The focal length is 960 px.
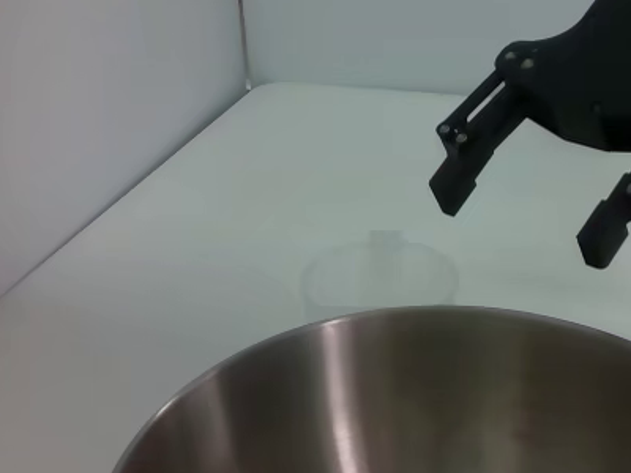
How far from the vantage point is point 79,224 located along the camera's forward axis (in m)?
0.646

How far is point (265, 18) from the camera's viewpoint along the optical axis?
84.9 centimetres

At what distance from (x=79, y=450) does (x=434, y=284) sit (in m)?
0.223

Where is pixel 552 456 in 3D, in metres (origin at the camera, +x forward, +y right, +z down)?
(0.384, 0.095, 0.088)

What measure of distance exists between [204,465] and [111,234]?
0.315 metres

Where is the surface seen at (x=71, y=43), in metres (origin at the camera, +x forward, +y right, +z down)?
(0.611, -0.154, -0.122)

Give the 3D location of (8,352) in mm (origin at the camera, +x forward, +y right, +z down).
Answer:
(530, -168, 64)

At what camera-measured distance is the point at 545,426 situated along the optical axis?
38.7 centimetres

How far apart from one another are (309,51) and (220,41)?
0.086 m

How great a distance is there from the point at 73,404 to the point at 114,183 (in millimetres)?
230

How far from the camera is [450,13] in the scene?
794mm

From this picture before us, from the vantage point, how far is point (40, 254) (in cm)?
61.0

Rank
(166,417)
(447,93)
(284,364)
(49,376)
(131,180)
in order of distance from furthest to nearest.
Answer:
(447,93)
(131,180)
(49,376)
(284,364)
(166,417)

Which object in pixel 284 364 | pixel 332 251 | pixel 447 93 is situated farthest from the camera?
pixel 447 93

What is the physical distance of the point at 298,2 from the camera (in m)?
0.831

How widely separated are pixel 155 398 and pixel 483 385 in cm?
17.6

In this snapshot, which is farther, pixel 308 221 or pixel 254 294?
pixel 308 221

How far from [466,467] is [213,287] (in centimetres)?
22.6

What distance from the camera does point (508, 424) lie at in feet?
1.289

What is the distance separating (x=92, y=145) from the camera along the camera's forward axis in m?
0.648

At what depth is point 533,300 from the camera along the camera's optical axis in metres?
0.542

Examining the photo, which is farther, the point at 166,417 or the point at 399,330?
the point at 399,330
